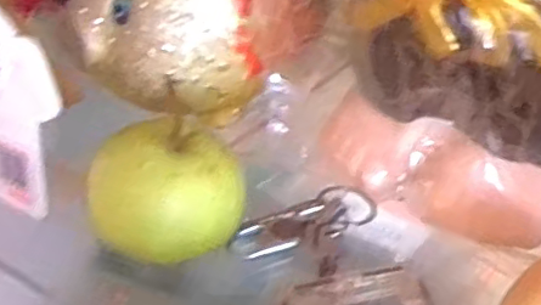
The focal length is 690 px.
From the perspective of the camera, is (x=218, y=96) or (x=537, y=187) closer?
(x=537, y=187)

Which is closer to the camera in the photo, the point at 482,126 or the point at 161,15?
the point at 482,126

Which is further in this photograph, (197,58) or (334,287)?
(197,58)

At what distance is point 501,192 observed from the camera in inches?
13.99

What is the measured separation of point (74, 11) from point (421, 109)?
20.4cm

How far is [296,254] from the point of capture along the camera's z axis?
369 millimetres

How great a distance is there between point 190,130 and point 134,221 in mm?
53

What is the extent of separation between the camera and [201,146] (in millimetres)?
354

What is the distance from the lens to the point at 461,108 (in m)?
0.350

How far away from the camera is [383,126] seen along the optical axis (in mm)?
401

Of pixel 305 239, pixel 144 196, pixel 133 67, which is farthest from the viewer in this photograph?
pixel 133 67

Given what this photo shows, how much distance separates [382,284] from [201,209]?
9.9 centimetres

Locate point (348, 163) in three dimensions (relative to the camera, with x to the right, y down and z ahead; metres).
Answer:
(0.046, 0.007, 0.405)

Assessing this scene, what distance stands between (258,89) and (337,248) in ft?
0.375

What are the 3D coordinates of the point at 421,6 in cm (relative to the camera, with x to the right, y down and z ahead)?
(7.0, -6.7, 31.8)

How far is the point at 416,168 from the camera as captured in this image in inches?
14.86

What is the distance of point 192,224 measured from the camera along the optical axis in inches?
13.57

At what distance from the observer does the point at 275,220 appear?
38.3 centimetres

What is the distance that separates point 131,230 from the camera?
0.339m

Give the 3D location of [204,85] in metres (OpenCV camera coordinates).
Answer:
(-0.037, -0.038, 0.411)

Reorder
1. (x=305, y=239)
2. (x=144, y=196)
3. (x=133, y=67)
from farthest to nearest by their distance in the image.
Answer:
(x=133, y=67) → (x=305, y=239) → (x=144, y=196)

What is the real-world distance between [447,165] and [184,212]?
142 millimetres

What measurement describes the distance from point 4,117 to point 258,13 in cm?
14.9
